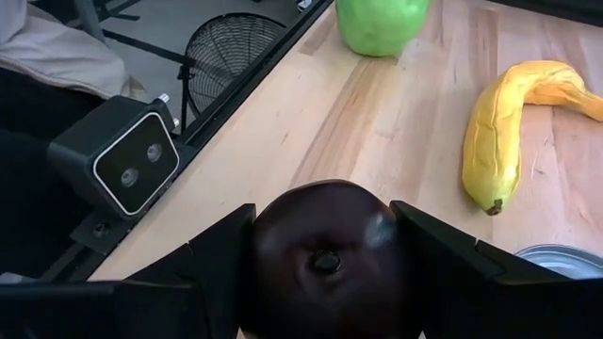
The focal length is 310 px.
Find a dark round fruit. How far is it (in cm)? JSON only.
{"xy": [332, 292], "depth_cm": 7.3}
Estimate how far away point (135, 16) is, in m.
1.91
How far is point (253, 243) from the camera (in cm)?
8.3
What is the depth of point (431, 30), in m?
0.33
